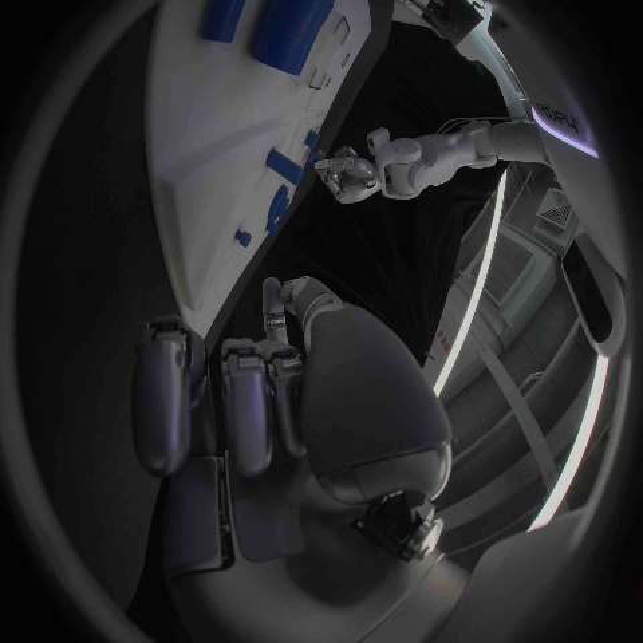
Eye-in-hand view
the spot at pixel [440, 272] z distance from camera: 115.6 cm
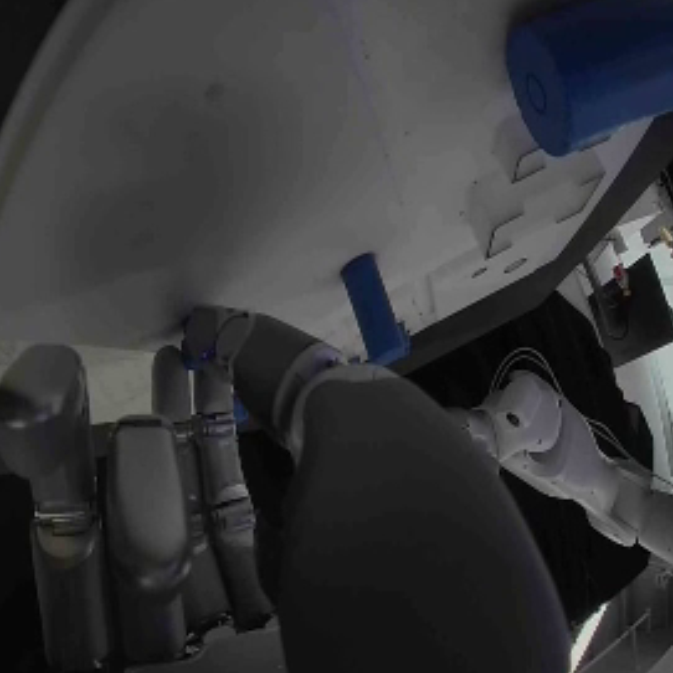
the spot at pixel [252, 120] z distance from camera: 6.2 cm
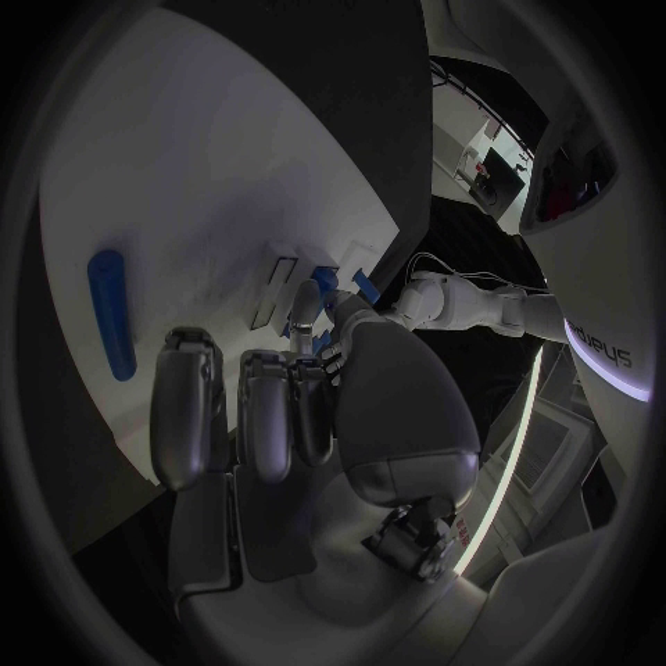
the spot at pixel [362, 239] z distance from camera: 21.2 cm
